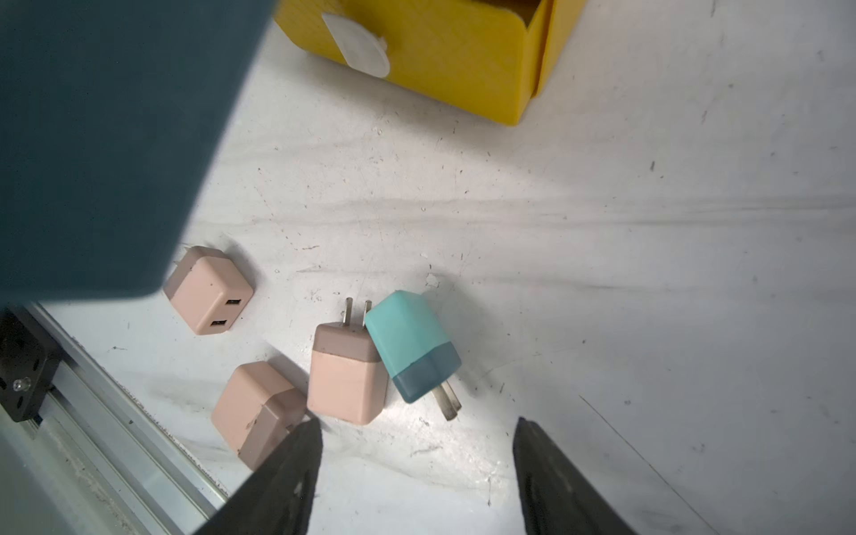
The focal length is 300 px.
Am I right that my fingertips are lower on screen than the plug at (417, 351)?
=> Yes.
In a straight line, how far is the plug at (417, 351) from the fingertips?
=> 5 centimetres.
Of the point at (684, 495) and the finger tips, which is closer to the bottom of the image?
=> The point at (684, 495).
